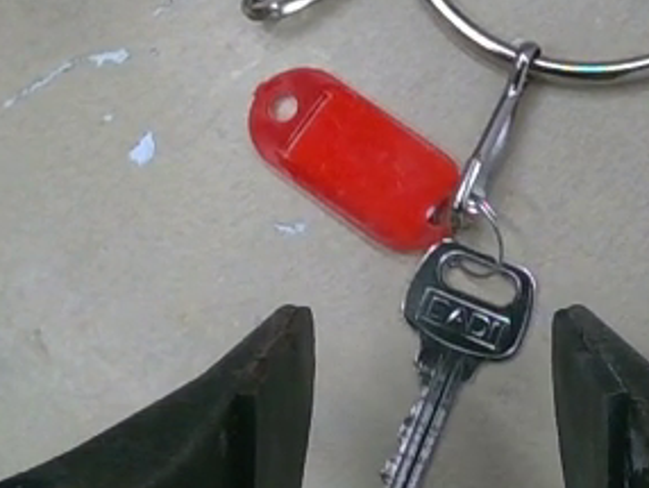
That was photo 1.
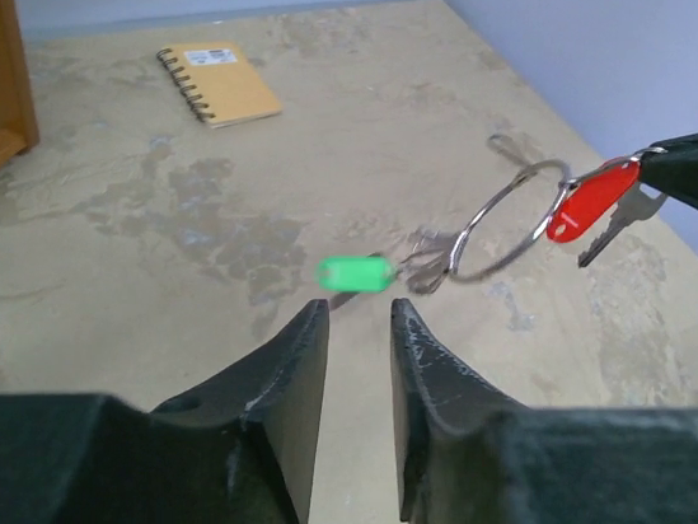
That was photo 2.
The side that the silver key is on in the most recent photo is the right.
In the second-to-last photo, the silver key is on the right.
